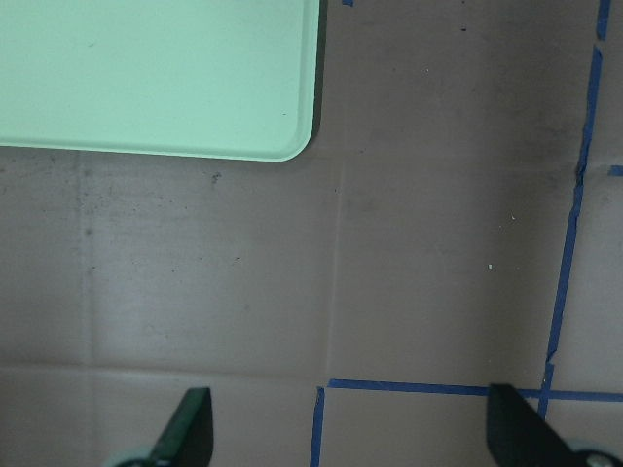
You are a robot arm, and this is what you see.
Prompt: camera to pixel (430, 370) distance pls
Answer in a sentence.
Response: The z-distance from the camera to pixel (430, 370) is 474 mm.

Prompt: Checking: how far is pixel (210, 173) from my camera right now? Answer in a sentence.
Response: Seen from the camera, pixel (210, 173) lies at a depth of 441 mm.

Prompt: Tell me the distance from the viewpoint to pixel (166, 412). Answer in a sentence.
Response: Pixel (166, 412) appears at a camera distance of 482 mm.

